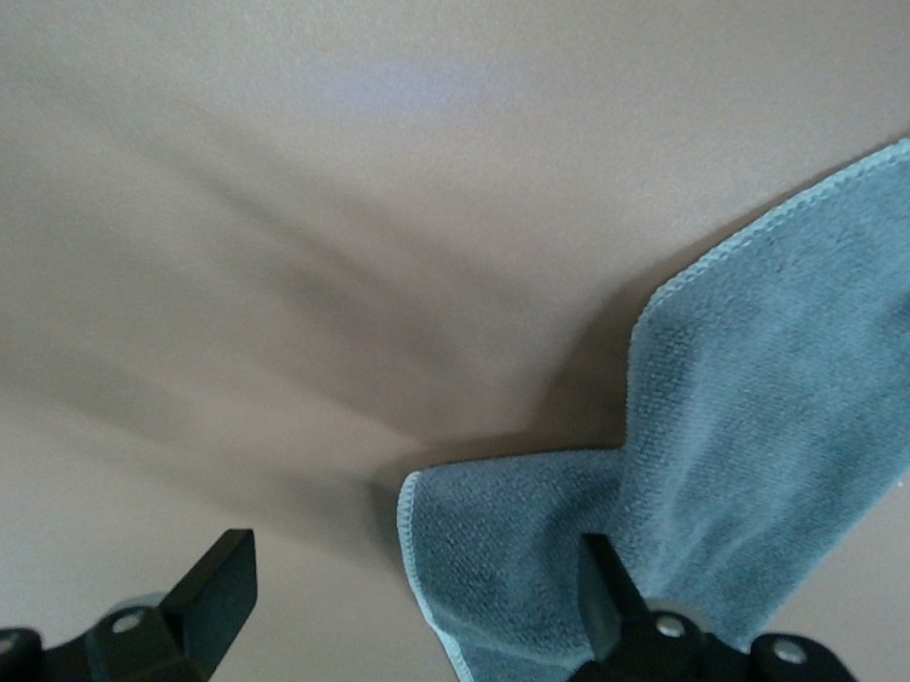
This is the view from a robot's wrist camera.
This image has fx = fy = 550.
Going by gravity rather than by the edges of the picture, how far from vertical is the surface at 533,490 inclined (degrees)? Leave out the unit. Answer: 66
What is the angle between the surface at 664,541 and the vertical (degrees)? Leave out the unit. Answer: 52
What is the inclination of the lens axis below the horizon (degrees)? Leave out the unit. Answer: 68
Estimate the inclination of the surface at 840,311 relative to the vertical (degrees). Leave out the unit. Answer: 85
